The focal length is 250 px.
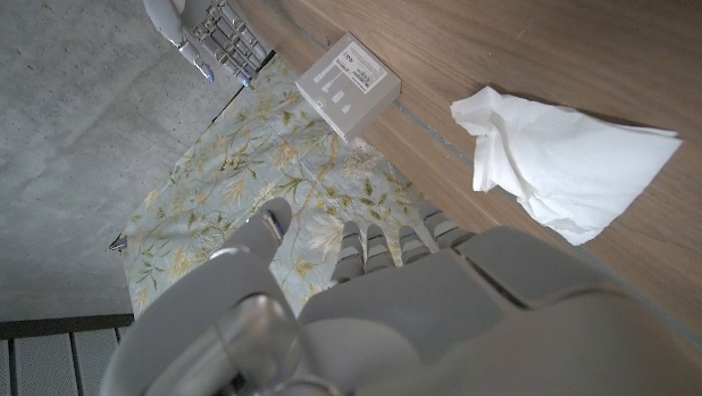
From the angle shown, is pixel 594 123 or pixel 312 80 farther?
pixel 312 80

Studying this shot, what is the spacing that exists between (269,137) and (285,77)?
0.717ft

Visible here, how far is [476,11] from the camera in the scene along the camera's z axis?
19.0 cm

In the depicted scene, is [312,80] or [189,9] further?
[189,9]

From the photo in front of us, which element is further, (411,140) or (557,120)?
(411,140)

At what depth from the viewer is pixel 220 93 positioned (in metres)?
1.016

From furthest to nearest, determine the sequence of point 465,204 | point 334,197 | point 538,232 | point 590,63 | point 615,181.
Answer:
point 334,197 → point 465,204 → point 538,232 → point 615,181 → point 590,63

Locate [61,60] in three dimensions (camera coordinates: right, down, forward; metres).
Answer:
(-0.802, -0.348, 0.684)

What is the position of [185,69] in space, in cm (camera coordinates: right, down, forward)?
(-58.7, -41.6, 88.7)

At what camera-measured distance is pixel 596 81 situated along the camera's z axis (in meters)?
0.158

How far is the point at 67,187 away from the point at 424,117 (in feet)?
3.976

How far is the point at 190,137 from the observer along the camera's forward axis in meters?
1.035

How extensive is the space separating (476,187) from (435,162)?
0.569 feet

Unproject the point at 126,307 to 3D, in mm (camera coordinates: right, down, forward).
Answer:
(-1245, 560, 1352)

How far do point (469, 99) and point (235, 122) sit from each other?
0.867 meters

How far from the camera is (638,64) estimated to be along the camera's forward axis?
0.137 meters

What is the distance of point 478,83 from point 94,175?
1.242 m

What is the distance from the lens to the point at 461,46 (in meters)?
0.221

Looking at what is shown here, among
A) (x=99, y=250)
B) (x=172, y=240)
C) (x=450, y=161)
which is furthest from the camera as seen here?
(x=99, y=250)

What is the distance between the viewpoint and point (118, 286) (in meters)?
1.241

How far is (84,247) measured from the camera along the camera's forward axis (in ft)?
3.355

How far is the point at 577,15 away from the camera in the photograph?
14.4cm

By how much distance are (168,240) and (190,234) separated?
97 mm
